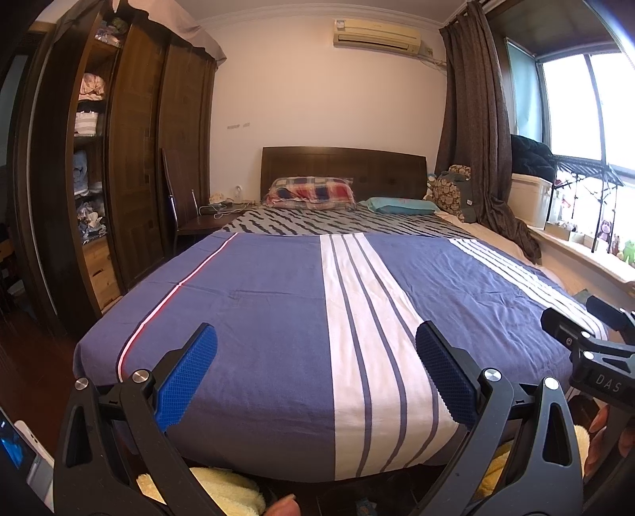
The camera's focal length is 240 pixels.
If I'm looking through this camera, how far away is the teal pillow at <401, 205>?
1.70 m
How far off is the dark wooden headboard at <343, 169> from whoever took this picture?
1.99 m
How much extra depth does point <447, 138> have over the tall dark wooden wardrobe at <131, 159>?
0.78 m
